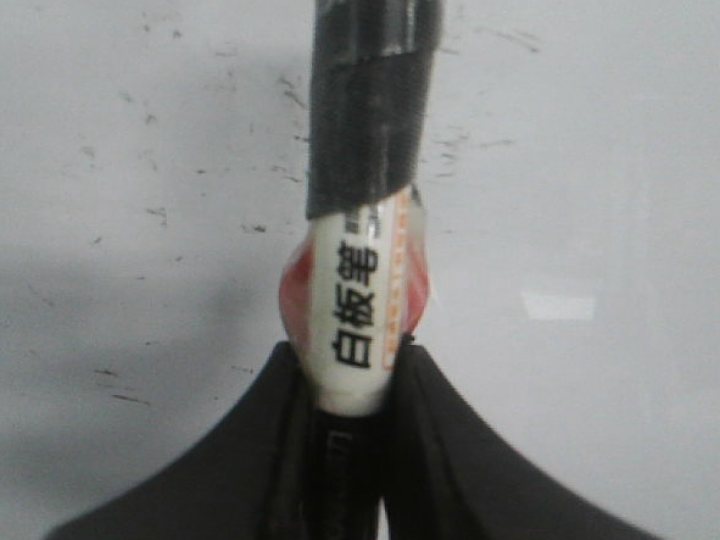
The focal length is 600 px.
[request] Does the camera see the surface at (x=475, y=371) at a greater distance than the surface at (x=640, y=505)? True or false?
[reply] False
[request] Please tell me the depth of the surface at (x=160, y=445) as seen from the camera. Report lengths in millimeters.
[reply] 229 mm
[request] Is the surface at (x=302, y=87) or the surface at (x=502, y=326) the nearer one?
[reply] The surface at (x=302, y=87)
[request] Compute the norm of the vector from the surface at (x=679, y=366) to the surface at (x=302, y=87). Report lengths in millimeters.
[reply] 157 mm
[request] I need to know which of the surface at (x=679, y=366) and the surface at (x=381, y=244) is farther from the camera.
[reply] The surface at (x=679, y=366)
